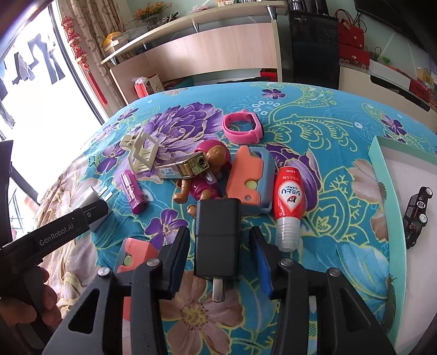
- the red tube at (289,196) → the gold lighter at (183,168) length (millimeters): 90
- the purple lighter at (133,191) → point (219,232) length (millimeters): 126
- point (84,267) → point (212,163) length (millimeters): 191
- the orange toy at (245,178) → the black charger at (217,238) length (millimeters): 67
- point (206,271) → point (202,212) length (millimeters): 38
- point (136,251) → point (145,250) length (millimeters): 9
